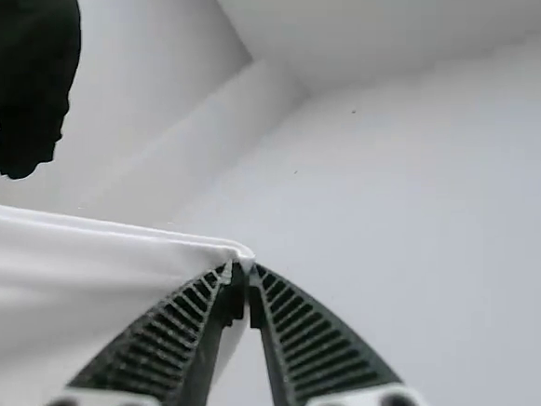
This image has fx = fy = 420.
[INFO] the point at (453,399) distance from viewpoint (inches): 11.3
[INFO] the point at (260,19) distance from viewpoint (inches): 37.5
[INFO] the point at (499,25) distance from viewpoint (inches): 23.6
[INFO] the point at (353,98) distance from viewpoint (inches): 33.1
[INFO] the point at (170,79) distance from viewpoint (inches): 39.3
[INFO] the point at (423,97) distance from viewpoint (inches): 26.0
